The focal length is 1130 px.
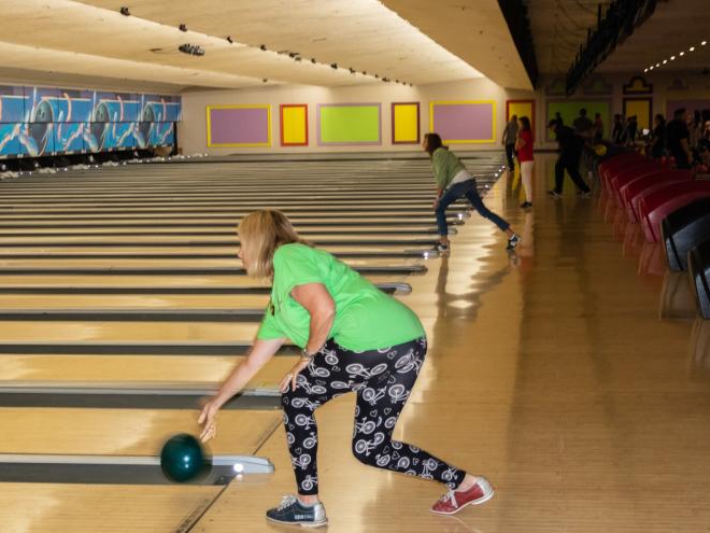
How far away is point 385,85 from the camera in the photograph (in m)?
43.7

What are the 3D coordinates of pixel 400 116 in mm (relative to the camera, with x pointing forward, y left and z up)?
(43943, -1781, 5824)

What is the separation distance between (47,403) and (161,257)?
5701mm

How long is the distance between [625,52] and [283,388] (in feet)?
77.0

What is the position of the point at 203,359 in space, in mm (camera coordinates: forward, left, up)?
(6458, 866, -530)

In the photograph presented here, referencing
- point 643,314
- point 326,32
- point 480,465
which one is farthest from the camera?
point 326,32

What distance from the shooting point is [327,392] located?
143 inches

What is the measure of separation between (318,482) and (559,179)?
15584 millimetres

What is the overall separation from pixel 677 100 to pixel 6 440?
40333mm

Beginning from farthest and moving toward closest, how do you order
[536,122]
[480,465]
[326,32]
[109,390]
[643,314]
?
[536,122] > [326,32] > [643,314] > [109,390] > [480,465]

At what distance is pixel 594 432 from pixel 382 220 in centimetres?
1009

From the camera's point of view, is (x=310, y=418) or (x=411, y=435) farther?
(x=411, y=435)

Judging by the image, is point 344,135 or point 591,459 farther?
point 344,135

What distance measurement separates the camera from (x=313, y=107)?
44.1 m

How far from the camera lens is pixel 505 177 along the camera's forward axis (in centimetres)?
2565

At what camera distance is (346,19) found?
64.1 ft

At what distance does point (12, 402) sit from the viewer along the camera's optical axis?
18.4 feet

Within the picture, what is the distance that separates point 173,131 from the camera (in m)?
43.0

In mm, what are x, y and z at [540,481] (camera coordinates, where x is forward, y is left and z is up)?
(4186, -688, -798)

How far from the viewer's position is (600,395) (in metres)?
5.44

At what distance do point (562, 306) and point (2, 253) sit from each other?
20.7ft

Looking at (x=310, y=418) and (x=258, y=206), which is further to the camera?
(x=258, y=206)

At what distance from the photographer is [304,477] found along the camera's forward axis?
377 centimetres
